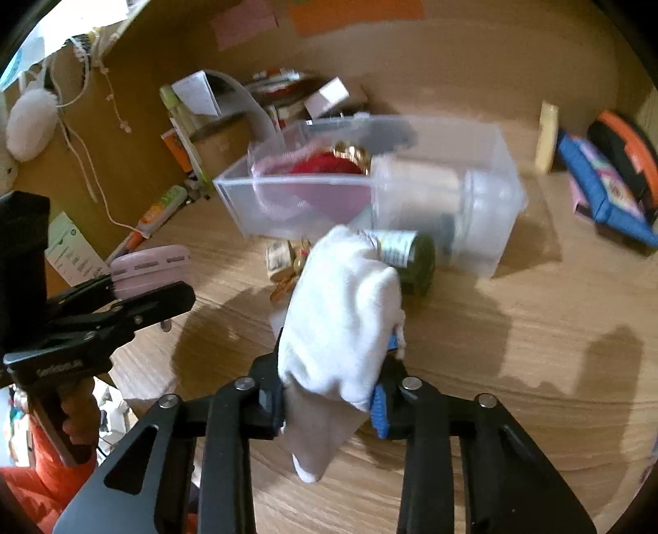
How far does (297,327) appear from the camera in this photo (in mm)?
97

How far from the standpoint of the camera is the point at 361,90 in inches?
12.75

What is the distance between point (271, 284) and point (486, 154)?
269mm

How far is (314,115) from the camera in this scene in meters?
0.33

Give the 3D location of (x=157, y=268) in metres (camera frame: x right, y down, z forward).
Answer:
(-0.100, -0.003, 0.127)

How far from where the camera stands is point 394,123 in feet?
0.81

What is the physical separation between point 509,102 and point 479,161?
15.2 cm

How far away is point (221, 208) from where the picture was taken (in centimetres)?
34.7

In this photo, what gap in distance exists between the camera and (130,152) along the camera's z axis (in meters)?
0.32

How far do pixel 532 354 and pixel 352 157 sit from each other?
9.31 inches

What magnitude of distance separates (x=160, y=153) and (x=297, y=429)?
20.48 inches

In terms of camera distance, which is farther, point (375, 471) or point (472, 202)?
point (472, 202)

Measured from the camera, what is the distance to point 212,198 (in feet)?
1.26

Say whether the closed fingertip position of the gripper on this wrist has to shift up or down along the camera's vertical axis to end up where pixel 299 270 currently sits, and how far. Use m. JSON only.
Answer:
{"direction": "up", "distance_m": 0.039}

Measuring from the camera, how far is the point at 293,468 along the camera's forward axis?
11.4 centimetres

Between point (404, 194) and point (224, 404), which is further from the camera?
point (404, 194)

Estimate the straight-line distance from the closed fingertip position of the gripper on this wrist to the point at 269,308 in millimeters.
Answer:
86

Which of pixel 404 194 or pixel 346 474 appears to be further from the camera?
pixel 404 194

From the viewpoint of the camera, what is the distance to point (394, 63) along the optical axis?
27.3cm

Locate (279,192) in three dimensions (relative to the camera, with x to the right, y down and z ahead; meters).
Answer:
(-0.038, -0.066, 0.198)

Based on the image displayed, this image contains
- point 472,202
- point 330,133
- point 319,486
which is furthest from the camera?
point 330,133

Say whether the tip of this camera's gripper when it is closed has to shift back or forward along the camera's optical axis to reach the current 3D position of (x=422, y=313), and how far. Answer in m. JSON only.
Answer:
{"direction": "forward", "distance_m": 0.037}

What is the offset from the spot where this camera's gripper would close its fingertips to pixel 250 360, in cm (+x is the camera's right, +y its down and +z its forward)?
(-5.6, 2.7, 4.2)

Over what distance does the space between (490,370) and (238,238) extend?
27.6 cm

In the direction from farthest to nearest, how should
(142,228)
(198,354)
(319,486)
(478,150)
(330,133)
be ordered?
(142,228) > (330,133) > (478,150) > (198,354) > (319,486)

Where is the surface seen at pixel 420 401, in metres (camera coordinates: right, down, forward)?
(0.030, 0.040, 0.069)

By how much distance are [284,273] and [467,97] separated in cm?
36.1
